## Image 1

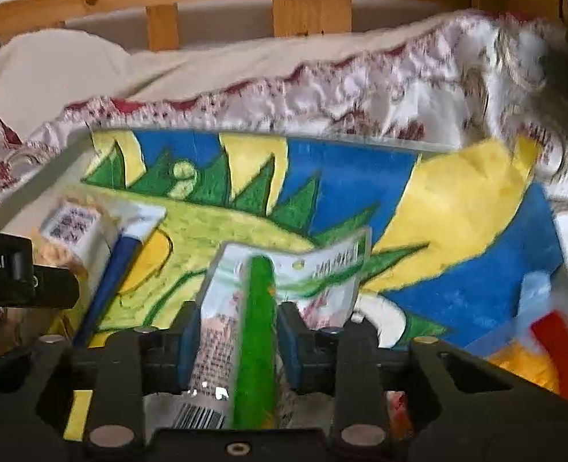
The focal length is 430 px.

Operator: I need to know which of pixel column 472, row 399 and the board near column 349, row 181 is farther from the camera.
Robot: board near column 349, row 181
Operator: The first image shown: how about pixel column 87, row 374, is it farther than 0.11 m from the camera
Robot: no
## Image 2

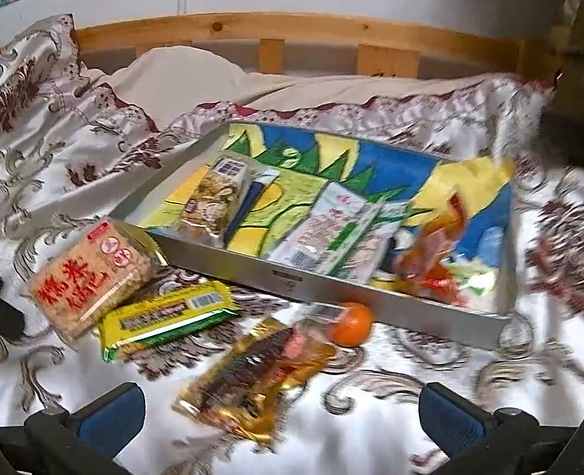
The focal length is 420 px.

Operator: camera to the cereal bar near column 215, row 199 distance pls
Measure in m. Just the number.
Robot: 0.380
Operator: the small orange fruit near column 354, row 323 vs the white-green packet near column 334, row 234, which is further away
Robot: white-green packet
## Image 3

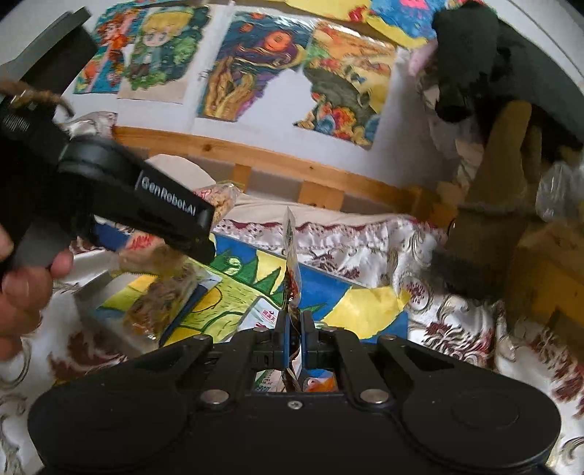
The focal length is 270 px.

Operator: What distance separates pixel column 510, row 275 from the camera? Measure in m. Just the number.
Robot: 0.379
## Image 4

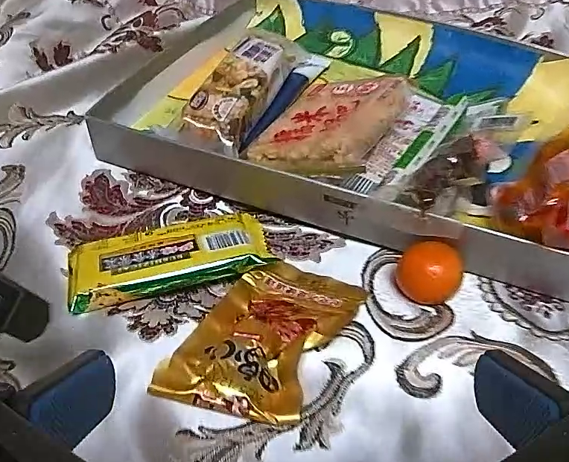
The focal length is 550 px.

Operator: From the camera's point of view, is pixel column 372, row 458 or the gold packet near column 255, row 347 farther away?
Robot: gold packet near column 255, row 347
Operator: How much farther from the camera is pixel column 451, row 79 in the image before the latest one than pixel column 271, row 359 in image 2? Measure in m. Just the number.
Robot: 0.101
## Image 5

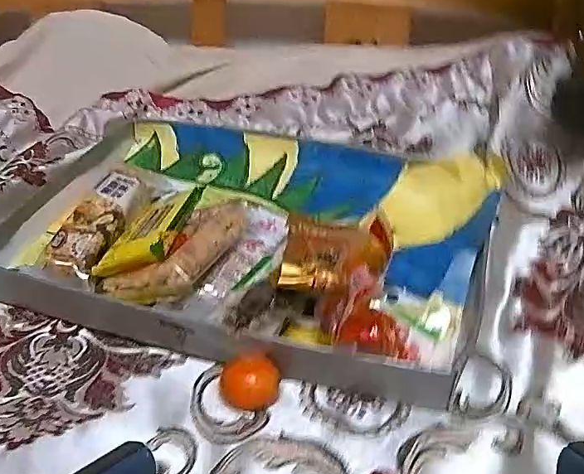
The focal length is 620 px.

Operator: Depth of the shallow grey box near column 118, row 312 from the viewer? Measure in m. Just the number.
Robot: 0.384
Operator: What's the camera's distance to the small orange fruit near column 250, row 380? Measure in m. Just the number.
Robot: 0.337
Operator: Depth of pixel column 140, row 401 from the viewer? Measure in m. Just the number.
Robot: 0.350
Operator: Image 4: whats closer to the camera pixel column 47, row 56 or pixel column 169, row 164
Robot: pixel column 169, row 164
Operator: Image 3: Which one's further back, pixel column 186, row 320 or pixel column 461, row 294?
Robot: pixel column 461, row 294
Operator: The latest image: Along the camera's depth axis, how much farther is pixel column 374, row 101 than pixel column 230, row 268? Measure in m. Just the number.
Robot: 0.279
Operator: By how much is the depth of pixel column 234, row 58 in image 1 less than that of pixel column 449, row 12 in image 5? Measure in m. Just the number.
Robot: 0.306
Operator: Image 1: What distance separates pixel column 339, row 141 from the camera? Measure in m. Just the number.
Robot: 0.316
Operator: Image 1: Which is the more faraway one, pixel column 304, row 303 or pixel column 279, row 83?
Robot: pixel column 279, row 83
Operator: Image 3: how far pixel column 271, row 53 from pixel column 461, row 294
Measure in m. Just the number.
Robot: 0.781
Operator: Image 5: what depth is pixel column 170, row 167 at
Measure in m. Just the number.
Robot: 0.586
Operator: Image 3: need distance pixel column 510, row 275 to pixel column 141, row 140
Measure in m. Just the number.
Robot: 0.959
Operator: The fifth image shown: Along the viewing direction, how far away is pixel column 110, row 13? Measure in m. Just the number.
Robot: 0.821
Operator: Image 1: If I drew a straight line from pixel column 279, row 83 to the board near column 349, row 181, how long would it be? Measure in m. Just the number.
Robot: 0.228
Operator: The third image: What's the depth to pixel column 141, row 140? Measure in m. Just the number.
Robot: 0.662
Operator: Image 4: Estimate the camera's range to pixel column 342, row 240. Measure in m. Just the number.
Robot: 0.315
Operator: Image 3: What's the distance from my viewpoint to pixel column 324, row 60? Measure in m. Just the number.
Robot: 0.655
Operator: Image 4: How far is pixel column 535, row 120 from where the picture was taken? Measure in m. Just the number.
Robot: 0.406
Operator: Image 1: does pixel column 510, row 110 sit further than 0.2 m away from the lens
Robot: yes
